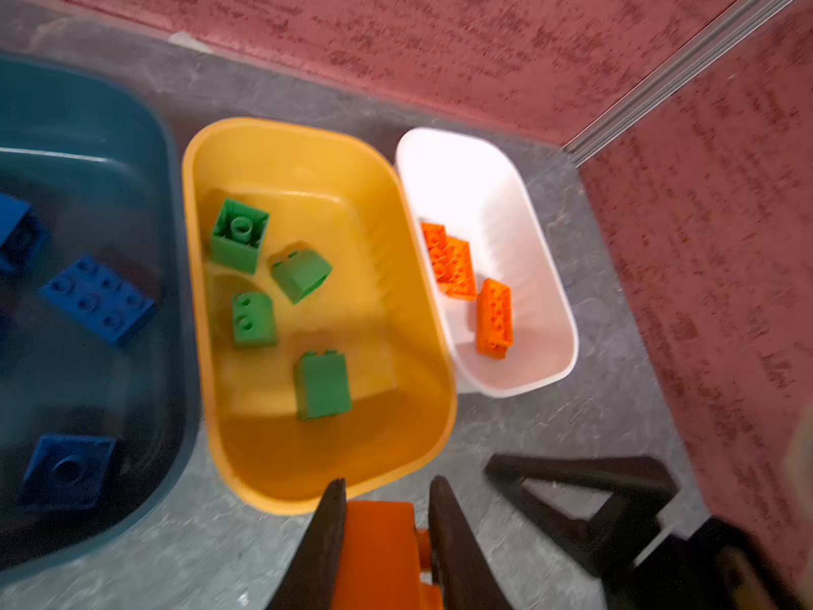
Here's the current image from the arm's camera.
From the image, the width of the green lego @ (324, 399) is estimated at 4 cm.
